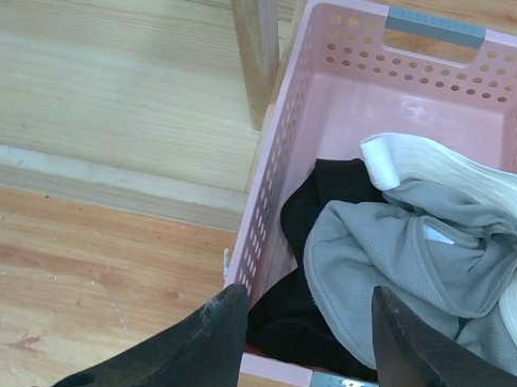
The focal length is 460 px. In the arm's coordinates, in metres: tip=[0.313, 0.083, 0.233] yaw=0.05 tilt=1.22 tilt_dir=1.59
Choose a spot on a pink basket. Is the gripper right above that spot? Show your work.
Pink basket: at (364, 89)
Going straight down, the gripper lands at: (298, 353)
Gap right in the picture ≈ 0.059 m
Gap up in the picture ≈ 0.249 m
Picture right, in the arm's axes = (cos(yaw), sin(yaw)) = (cos(0.05), sin(0.05)) = (0.999, 0.050)
Picture up, in the arm's axes = (-sin(yaw), cos(yaw)) = (-0.050, 0.999)
Move = gap right · picture right + gap up · picture up = 0.059 · (0.999, 0.050) + 0.249 · (-0.050, 0.999) = (0.046, 0.252) m
Goal = tip + move = (0.313, 0.083) + (0.046, 0.252) = (0.359, 0.335) m
Length of the move = √(0.046² + 0.252²) = 0.256 m
Lined up (within 0.02 m)? 0.256 ≥ 0.02, so no
